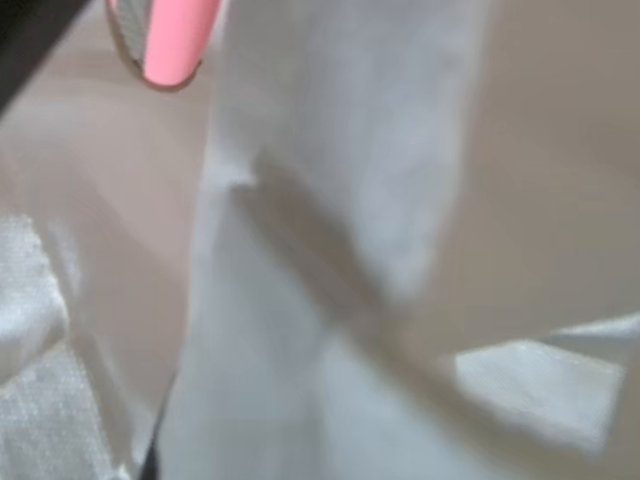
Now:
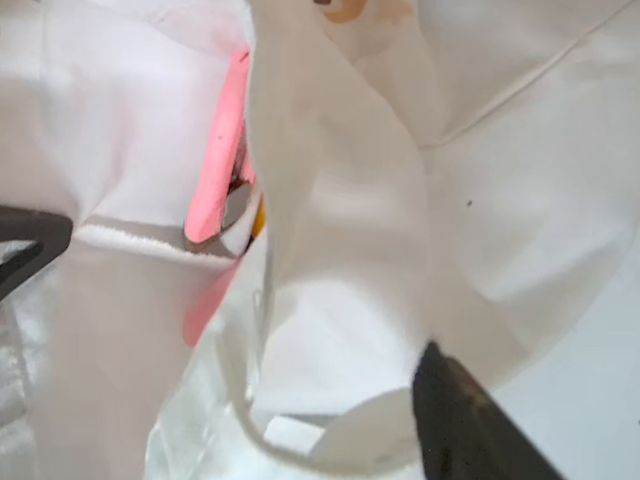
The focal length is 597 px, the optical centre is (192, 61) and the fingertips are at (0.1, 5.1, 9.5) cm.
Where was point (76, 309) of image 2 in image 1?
[76, 174]
